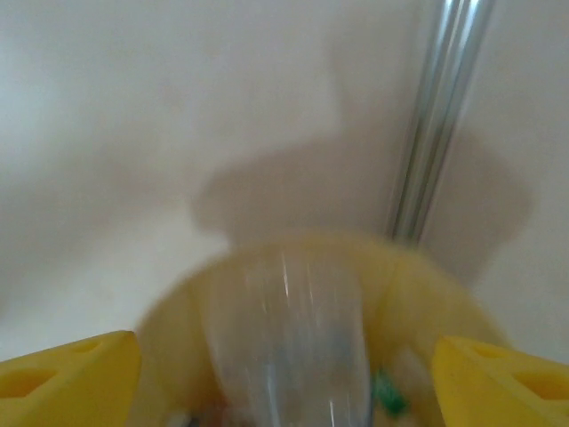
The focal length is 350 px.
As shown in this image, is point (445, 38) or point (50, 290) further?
point (50, 290)

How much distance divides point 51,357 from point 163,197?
27.3 cm

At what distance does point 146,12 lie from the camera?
0.23 meters

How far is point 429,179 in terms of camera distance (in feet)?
1.36

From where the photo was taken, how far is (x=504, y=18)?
0.29 meters

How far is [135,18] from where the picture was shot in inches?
9.22

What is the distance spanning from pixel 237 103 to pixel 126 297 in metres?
0.26

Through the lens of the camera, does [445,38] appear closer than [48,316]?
Yes

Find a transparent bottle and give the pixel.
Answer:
[284, 329]

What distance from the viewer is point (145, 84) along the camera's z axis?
26.5 centimetres

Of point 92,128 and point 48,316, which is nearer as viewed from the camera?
point 92,128

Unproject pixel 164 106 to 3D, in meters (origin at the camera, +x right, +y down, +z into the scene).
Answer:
(-0.096, -0.089, 0.281)

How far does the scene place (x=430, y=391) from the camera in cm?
27.7

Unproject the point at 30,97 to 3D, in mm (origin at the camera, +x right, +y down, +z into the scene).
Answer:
(-179, -84, 244)

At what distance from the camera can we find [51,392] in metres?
0.06

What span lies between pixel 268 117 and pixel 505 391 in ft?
0.95

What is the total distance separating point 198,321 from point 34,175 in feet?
0.58

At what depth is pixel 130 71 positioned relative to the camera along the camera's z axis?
0.26 m
